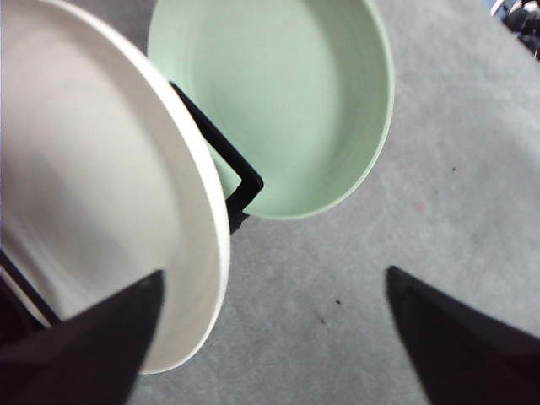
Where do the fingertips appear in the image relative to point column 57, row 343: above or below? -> In the image, the fingertips are above point column 57, row 343.
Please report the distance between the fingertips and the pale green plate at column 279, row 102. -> The pale green plate at column 279, row 102 lies roughly 19.5 cm from the fingertips.
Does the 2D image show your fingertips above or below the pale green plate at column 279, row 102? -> In the 2D image, the fingertips are below the pale green plate at column 279, row 102.
